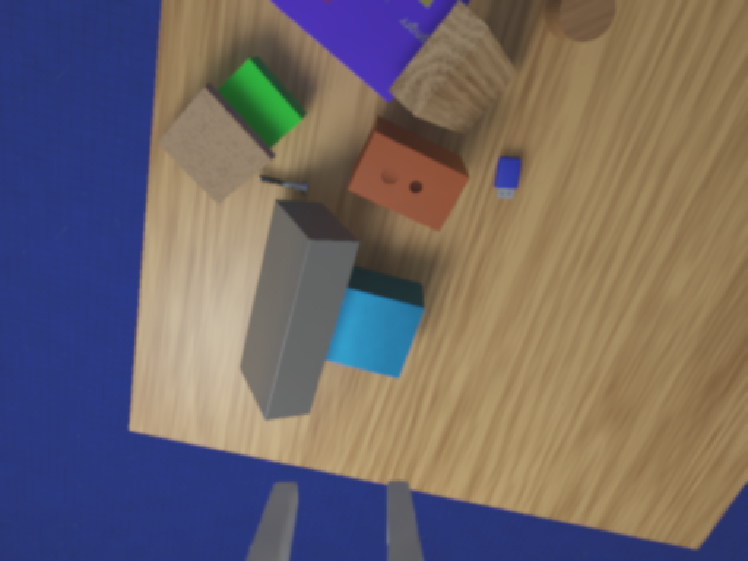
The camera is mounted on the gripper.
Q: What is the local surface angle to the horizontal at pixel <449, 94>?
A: around 66 deg
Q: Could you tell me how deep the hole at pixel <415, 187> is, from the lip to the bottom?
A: around 0.8 cm
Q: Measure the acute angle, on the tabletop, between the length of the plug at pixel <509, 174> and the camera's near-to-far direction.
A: around 1 deg
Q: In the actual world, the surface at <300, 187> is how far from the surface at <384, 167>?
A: around 9.8 cm
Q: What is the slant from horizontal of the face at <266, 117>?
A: around 0 deg
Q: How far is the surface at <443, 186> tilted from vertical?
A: around 90 deg
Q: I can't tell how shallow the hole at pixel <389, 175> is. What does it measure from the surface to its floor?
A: around 0.3 cm
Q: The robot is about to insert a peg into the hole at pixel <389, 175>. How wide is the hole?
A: around 1.2 cm
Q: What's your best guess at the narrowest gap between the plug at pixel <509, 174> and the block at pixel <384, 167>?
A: around 3.0 cm
